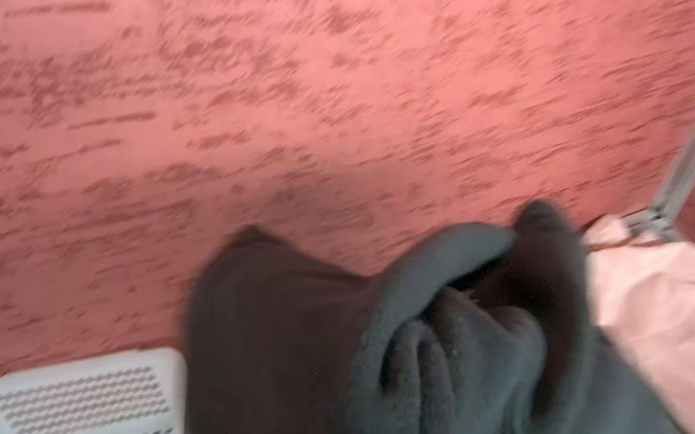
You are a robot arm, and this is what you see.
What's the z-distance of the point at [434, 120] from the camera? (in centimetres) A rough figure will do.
Roughly 52 centimetres
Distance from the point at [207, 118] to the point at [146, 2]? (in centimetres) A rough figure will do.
Roughly 10 centimetres
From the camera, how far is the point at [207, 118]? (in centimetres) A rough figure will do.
Roughly 44 centimetres
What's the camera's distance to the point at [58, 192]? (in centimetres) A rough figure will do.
Roughly 45 centimetres
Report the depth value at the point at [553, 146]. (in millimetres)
Roughly 621 millimetres
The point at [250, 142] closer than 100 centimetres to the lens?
Yes
